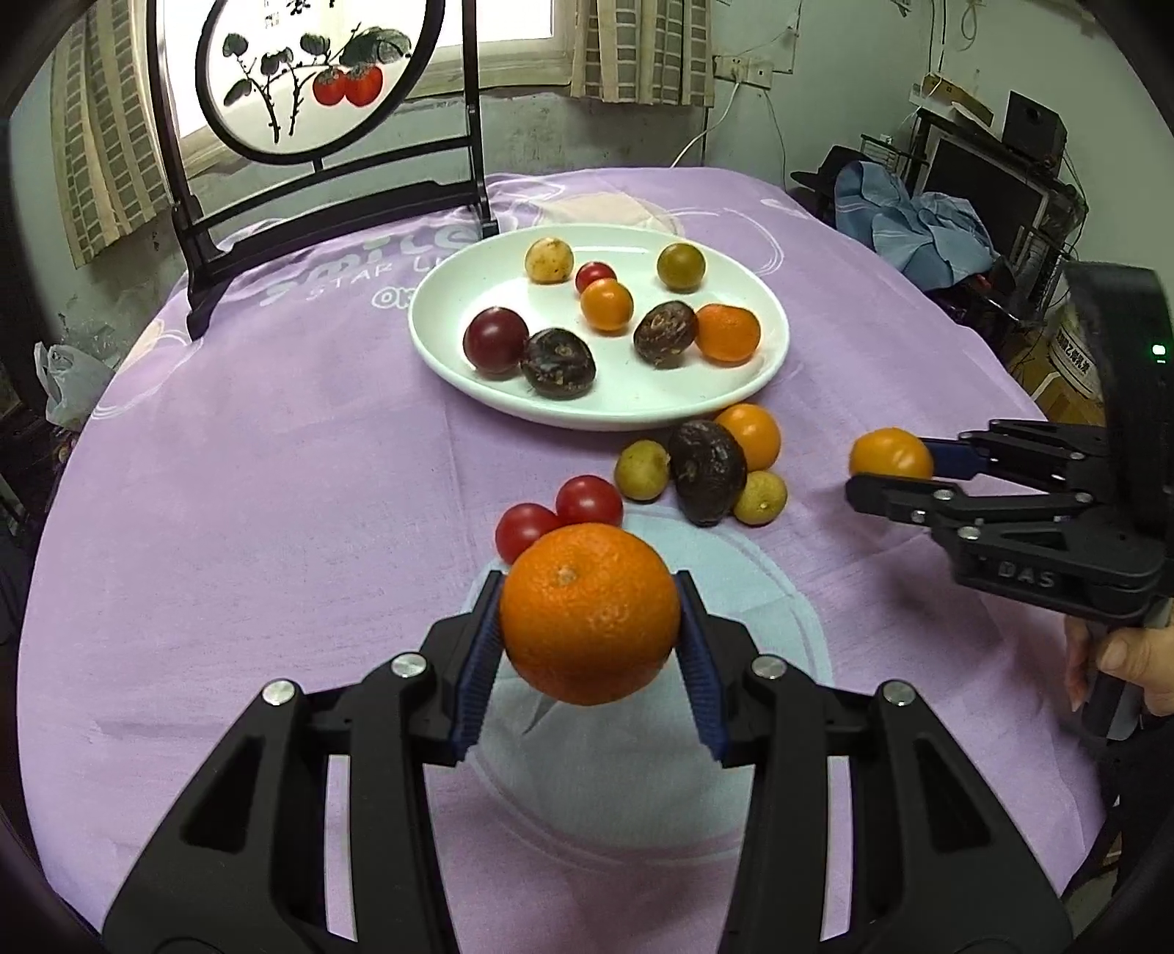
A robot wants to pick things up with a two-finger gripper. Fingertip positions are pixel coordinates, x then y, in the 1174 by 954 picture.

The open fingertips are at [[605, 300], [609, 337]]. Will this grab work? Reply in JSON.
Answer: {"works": true}

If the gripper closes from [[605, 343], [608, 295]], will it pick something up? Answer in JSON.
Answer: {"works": true}

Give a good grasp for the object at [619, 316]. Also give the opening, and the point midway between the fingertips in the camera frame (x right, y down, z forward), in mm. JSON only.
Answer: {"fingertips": [[565, 305], [653, 318]], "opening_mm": 61, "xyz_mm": [16, -106, 297]}

